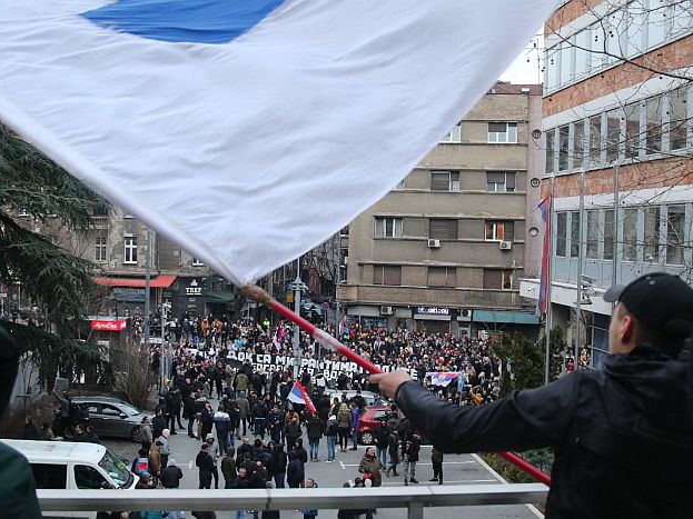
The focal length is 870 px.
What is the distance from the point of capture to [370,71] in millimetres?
3333

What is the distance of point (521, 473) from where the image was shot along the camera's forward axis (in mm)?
17473

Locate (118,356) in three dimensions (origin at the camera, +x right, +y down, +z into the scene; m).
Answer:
(-6.90, 2.93, 26.42)

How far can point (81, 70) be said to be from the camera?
3.24 meters

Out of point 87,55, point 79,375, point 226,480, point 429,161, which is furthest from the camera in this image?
point 429,161

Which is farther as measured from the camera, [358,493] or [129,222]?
[129,222]

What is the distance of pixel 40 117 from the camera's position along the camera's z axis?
3.02 m

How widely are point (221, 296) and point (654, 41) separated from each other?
39.6 m

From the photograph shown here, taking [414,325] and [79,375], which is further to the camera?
[414,325]

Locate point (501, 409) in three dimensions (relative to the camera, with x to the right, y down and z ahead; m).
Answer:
(0.40, 0.39, 2.23)

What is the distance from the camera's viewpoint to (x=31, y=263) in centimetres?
2063

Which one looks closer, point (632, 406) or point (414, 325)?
point (632, 406)

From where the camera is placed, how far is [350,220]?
292 centimetres

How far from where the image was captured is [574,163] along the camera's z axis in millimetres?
26337

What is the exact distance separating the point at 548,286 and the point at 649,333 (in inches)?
570

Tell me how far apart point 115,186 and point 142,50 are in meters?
0.71

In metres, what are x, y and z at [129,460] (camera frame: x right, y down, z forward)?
(-5.52, 5.13, 22.22)

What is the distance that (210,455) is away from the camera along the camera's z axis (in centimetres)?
1847

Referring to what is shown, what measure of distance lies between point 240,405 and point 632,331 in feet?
76.9

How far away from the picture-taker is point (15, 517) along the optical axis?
1701 mm

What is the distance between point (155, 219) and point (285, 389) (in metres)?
25.4

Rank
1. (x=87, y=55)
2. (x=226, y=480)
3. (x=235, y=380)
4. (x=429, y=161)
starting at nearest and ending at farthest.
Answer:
(x=87, y=55) → (x=226, y=480) → (x=235, y=380) → (x=429, y=161)

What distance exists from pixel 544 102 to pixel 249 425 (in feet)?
45.5
